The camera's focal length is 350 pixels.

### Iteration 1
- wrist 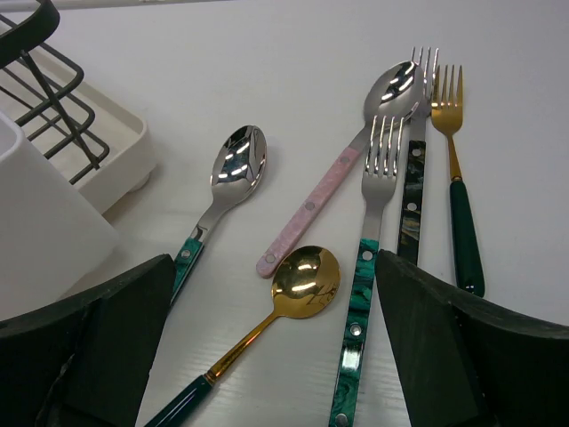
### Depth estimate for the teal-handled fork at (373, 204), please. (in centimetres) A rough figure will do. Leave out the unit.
24

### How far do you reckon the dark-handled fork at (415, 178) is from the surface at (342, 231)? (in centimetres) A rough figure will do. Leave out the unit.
6


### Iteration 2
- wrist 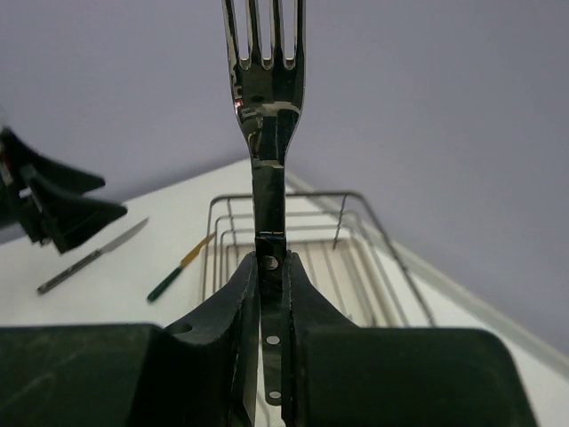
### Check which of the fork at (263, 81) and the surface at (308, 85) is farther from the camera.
surface at (308, 85)

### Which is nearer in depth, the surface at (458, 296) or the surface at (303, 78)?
surface at (303, 78)

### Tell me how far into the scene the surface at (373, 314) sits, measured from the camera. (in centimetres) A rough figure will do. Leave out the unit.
53

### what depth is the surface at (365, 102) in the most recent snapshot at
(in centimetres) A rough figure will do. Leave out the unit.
63

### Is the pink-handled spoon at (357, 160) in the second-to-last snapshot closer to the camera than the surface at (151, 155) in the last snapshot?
Yes

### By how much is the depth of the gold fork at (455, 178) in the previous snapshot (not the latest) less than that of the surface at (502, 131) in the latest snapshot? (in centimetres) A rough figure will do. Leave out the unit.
23

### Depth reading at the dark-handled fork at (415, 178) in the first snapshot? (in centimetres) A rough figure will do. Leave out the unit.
24

